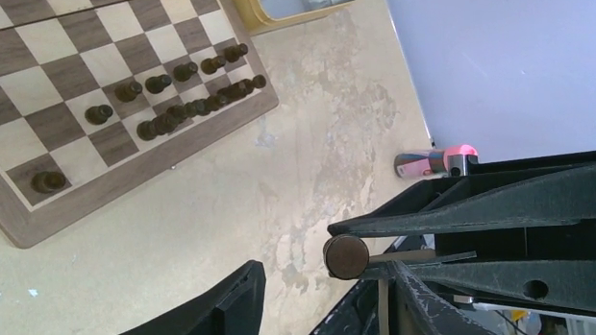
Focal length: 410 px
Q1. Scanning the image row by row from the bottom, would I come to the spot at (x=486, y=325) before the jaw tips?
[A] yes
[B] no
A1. A

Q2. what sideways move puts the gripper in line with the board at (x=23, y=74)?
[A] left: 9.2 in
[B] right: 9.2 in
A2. A

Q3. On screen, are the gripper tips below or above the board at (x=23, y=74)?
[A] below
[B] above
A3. A

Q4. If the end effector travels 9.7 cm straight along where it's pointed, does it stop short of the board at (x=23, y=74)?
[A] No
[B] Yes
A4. B

